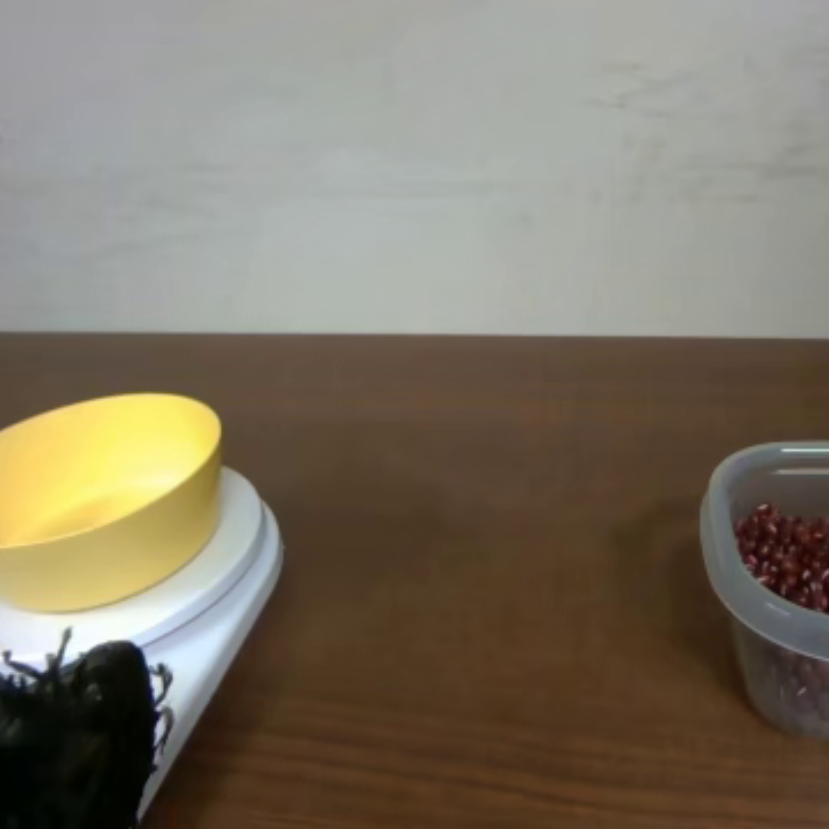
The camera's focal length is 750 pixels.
Input: How far apart sideways are the gripper tips and the yellow bowl seen at (70, 507), and in what direction?
Output: Left by 22.0 centimeters
Input: how far ahead along the gripper direction is the yellow bowl seen at (70, 507)
Output: 23.8 centimeters
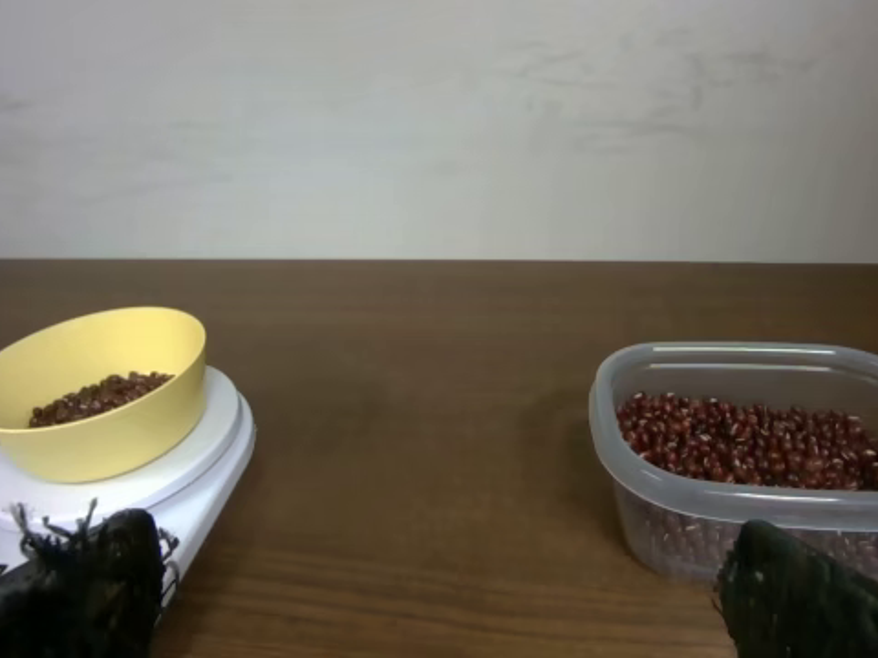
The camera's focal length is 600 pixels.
Input: How far apart sideways are the gripper tips and the yellow bowl seen at (108, 344), and in what direction?
Output: Left by 21.5 centimeters
Input: how far ahead along the gripper direction is the yellow bowl seen at (108, 344)
Output: 25.8 centimeters
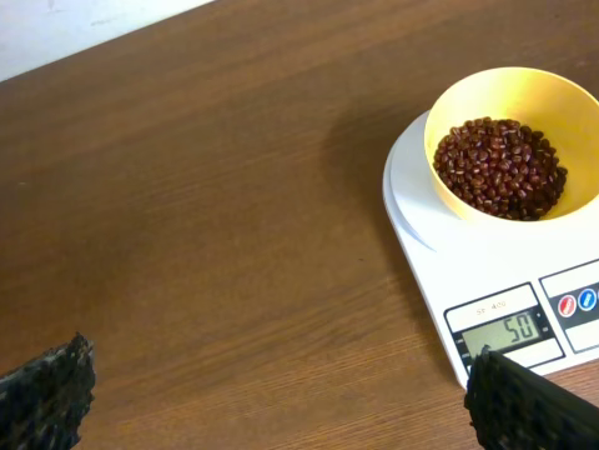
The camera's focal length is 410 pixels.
Input: How far apart sideways are the gripper tips and the display seen at (513, 330), and in what direction?
Output: Right by 16.3 centimeters
Input: how far ahead along the gripper direction is the display seen at (513, 330)
Output: 15.7 centimeters
